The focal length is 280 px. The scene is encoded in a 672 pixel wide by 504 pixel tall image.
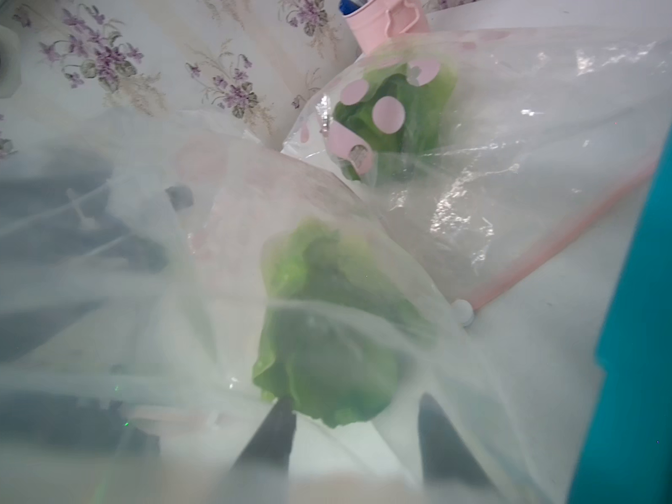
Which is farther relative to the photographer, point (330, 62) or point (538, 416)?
point (330, 62)

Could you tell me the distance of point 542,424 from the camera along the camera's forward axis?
0.484 feet

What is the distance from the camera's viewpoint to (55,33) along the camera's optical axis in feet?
1.468

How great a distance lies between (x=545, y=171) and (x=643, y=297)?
17.7 centimetres

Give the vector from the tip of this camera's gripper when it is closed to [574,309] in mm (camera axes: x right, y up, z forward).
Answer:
(137, 18, 66)

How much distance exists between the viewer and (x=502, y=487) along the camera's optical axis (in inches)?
5.64

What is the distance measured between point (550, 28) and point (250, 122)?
522 mm

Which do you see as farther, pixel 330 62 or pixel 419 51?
pixel 330 62

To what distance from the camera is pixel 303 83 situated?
0.624 m

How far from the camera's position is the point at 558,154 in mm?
210

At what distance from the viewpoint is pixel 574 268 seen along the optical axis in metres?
0.171

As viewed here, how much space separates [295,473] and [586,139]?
31.8 centimetres

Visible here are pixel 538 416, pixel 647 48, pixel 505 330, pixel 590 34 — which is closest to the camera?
pixel 538 416

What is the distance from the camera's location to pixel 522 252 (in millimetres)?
193

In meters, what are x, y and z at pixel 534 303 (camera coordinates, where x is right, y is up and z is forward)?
(0.129, -0.031, 0.176)

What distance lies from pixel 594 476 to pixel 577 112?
0.844ft

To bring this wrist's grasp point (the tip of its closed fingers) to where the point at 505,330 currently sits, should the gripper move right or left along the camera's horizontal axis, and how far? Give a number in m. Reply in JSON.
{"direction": "right", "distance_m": 0.105}

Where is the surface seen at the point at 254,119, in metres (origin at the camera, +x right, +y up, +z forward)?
(-0.171, 0.262, 0.612)

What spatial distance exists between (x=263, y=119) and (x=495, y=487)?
65.5 cm

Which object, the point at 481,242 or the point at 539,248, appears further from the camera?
the point at 481,242

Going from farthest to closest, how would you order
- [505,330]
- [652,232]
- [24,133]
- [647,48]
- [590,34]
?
1. [24,133]
2. [590,34]
3. [647,48]
4. [505,330]
5. [652,232]

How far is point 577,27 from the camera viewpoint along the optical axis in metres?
0.262

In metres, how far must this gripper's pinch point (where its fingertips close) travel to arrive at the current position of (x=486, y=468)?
0.113

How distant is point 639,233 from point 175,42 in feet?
2.159

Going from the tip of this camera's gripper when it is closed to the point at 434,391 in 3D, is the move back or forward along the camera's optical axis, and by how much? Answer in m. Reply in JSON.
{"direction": "forward", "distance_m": 0.093}

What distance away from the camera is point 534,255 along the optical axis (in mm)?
188

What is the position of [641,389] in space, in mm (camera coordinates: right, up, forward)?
(73, -31, 63)
